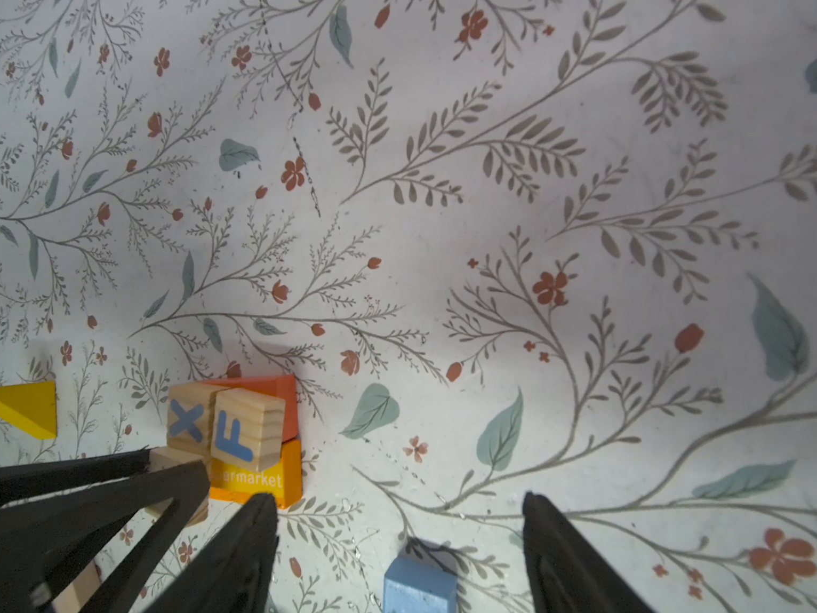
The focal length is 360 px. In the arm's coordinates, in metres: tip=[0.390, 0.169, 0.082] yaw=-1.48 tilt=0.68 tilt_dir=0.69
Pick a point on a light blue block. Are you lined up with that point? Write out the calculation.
Light blue block: at (418, 599)
Spot straight below the gripper: (460, 448)
Offset right in the picture ≈ -0.015 m
Offset up in the picture ≈ -0.054 m
Picture right, in the arm's axes = (cos(yaw), sin(yaw)) = (cos(-1.48), sin(-1.48)) = (0.091, -0.996)
Picture up, in the arm's axes = (-sin(yaw), cos(yaw)) = (0.996, 0.091)
Move = offset right * picture right + offset up * picture up = -0.015 * (0.091, -0.996) + (-0.054) * (0.996, 0.091) = (-0.055, 0.010) m
New position = tip + move = (0.390, 0.169) + (-0.055, 0.010) = (0.335, 0.179) m
Length of the move = sqrt((-0.055)^2 + 0.010^2) = 0.056 m
Lined up (within 0.02 m)? 0.056 >= 0.02, so no
